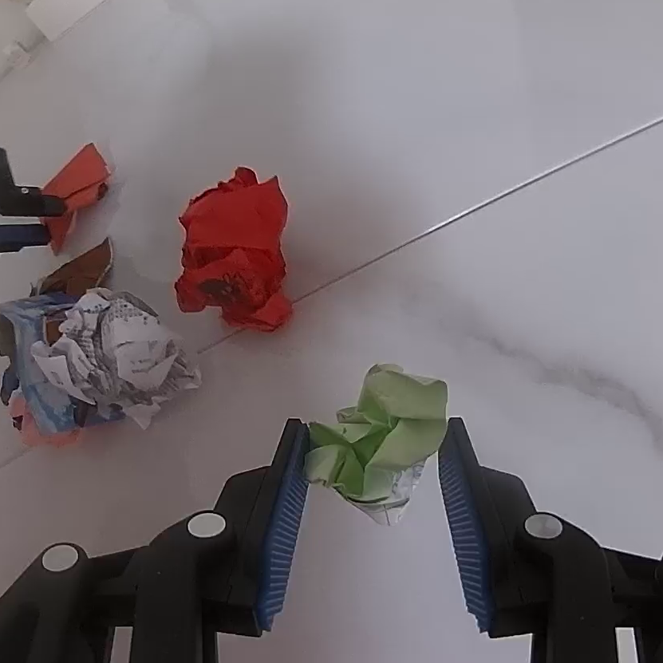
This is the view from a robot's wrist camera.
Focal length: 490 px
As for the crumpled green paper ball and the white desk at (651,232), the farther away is the white desk.
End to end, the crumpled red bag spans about 6.4 centimetres.
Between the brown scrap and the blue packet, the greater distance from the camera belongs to the brown scrap.
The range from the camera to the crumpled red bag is 19.2 centimetres.
